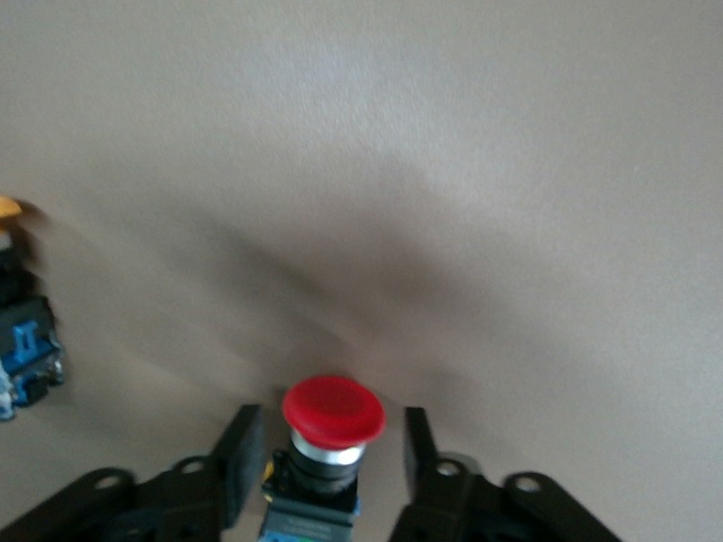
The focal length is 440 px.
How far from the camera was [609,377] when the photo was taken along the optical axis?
18.5cm

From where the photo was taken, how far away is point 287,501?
0.552ft

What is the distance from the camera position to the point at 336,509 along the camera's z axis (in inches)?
6.65

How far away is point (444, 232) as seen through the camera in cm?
17.2

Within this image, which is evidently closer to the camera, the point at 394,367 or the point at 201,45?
the point at 201,45

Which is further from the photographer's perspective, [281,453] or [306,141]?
[281,453]

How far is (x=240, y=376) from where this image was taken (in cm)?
18.6

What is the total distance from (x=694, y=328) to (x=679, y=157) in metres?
0.071

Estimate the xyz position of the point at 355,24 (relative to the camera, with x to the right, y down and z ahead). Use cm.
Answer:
(-0.3, -9.0, 15.7)

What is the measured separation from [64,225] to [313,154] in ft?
0.339

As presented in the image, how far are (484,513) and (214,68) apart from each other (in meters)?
0.168

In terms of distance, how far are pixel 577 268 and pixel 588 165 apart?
4.0cm

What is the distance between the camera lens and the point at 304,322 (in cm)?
18.1

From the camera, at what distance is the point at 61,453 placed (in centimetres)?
19.3

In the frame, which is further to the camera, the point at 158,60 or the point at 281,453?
the point at 281,453

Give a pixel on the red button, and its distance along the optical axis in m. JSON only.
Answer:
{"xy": [332, 411], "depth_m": 0.167}

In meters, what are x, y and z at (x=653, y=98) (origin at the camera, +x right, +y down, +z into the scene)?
(0.108, -0.065, 0.162)

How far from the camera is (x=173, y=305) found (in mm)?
179
